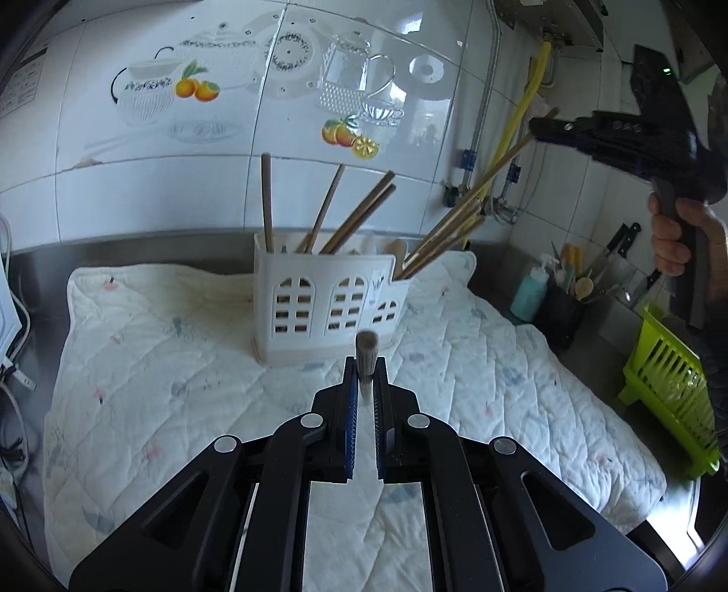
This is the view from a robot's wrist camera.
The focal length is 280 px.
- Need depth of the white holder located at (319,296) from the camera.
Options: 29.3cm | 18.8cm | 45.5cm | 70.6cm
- 29.3cm
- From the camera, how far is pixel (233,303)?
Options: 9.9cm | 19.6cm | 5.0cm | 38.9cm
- 38.9cm
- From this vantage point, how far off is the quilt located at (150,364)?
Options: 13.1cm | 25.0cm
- 25.0cm
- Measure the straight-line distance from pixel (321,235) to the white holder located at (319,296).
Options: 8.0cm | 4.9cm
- 8.0cm
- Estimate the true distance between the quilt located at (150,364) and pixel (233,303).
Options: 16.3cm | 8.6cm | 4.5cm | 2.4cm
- 16.3cm
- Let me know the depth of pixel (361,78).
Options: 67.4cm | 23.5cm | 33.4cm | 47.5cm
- 33.4cm
